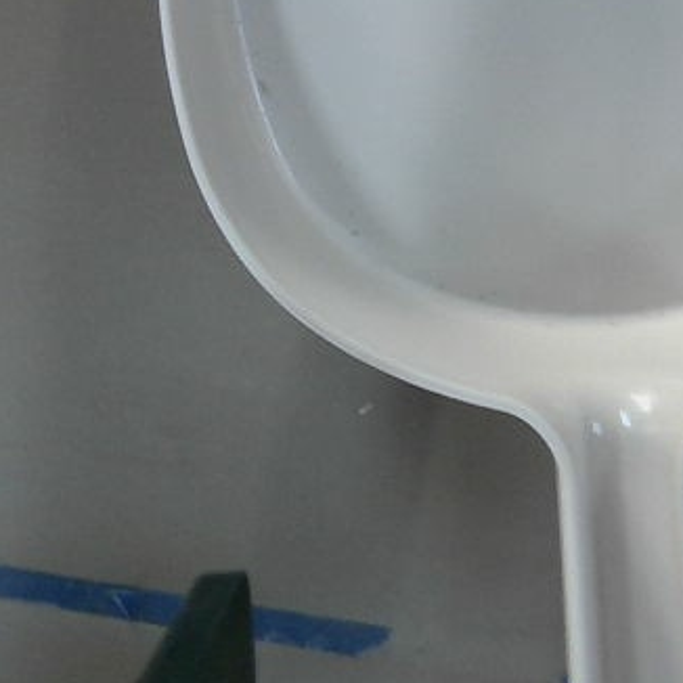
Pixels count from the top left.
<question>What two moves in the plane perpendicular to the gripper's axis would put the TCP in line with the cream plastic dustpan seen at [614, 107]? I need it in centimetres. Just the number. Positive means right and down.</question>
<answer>(2.7, -8.1)</answer>
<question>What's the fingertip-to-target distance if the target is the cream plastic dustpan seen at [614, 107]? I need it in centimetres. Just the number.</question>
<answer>13.8</answer>
